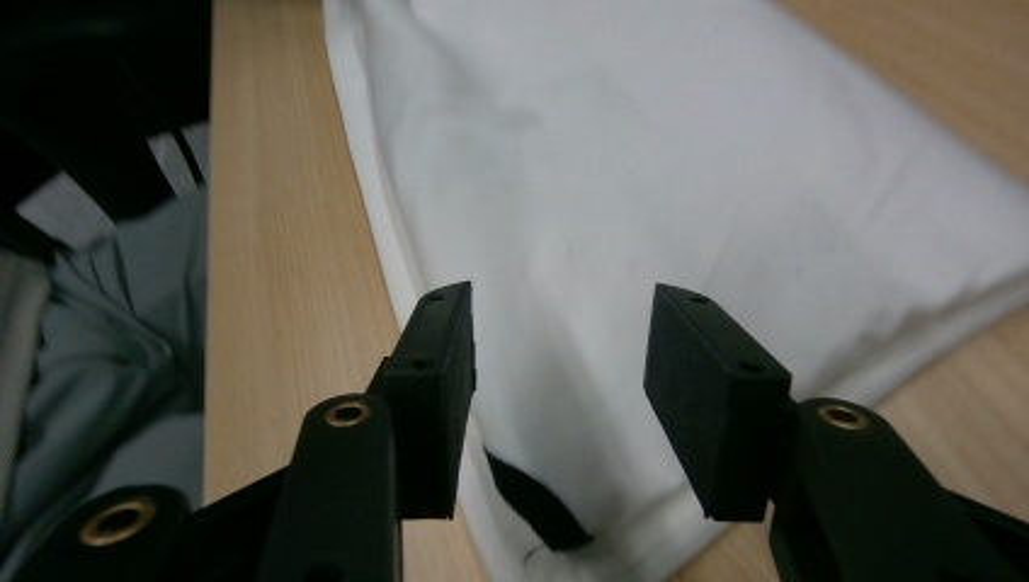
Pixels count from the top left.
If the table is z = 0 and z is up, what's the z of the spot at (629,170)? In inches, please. Its height is 0.0 inches.
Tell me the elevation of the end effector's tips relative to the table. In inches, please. The tips are 2.0 inches up.
